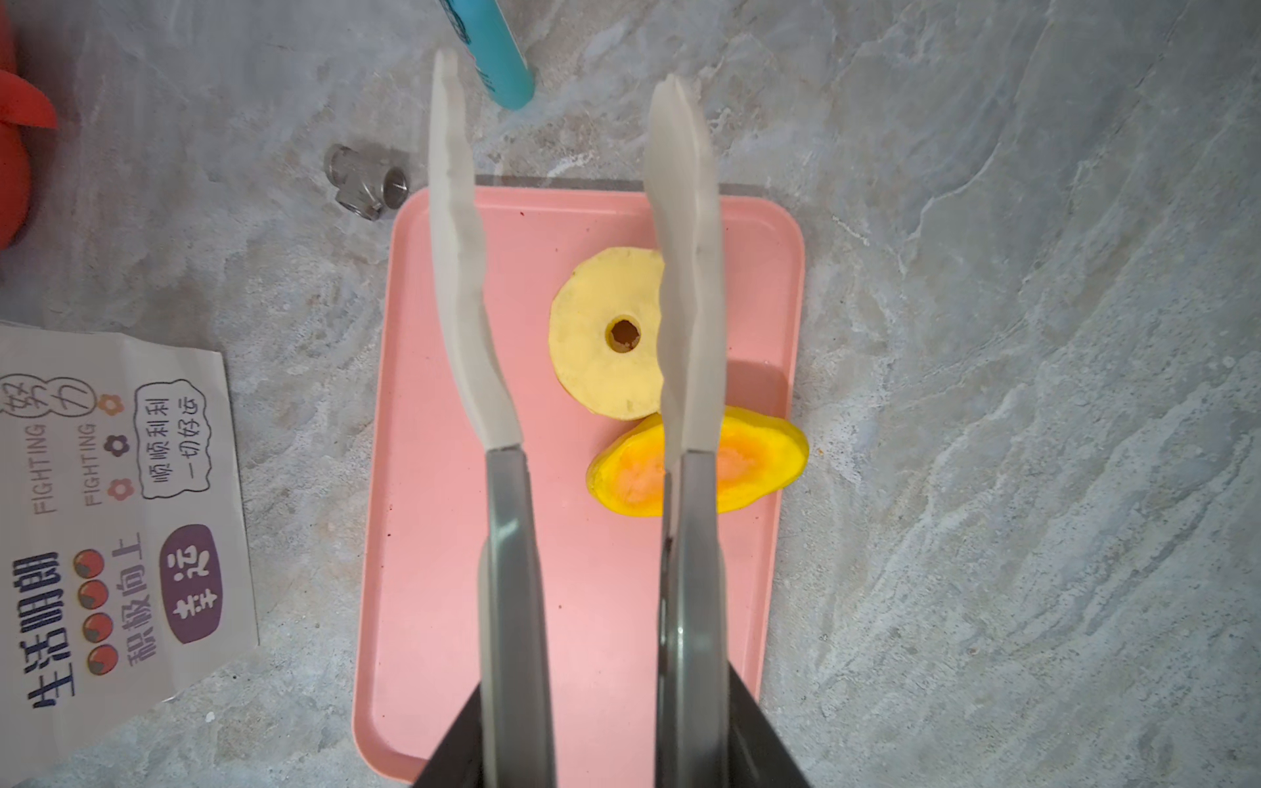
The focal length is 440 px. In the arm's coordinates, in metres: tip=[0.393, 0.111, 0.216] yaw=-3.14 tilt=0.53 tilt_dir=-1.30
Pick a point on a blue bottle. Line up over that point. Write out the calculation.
Blue bottle: pixel (475, 34)
Spot straight below the gripper: (601, 680)
Offset right in the image ≈ -0.091 m
Offset up in the image ≈ 0.258 m
Image right, in the arm's axes = (cos(yaw), sin(yaw)) = (cos(-3.14), sin(-3.14)) = (-1.000, -0.002)
Image up, in the arm's axes = (-sin(yaw), cos(yaw)) = (0.002, -1.000)
Move = offset right × image right + offset up × image up = -0.091 × (-1.000, -0.002) + 0.258 × (0.002, -1.000) = (0.092, -0.258) m
New position = tip + move = (0.393, 0.111) + (0.092, -0.258) = (0.485, -0.147) m
Distance to move = √(0.092² + (-0.258)²) = 0.274 m
Lined up already (within 0.02 m)? 0.274 ≥ 0.02, so no
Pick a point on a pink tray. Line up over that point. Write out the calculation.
Pink tray: pixel (549, 228)
Spot straight below the gripper: (601, 680)
Offset right in the image ≈ -0.065 m
Offset up in the image ≈ 0.181 m
Image right, in the arm's axes = (cos(yaw), sin(yaw)) = (cos(-3.14), sin(-3.14)) = (-1.000, -0.002)
Image up, in the arm's axes = (-sin(yaw), cos(yaw)) = (0.002, -1.000)
Move = offset right × image right + offset up × image up = -0.065 × (-1.000, -0.002) + 0.181 × (0.002, -1.000) = (0.065, -0.181) m
New position = tip + move = (0.393, 0.111) + (0.065, -0.181) = (0.458, -0.070) m
Distance to move = √(0.065² + (-0.181)²) = 0.192 m
Lined up already (within 0.02 m)? 0.192 ≥ 0.02, so no
